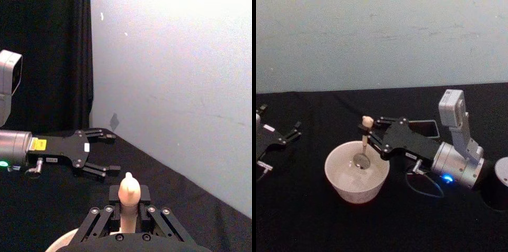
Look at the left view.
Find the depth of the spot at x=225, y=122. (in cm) 44.0 cm
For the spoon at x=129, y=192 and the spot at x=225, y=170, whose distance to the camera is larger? The spot at x=225, y=170
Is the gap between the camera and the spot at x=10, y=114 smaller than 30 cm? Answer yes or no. No
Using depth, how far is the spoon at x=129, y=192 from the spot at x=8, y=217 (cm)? 34.1 cm
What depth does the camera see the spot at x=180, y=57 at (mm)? 520 mm
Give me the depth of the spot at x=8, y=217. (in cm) 37.0 cm
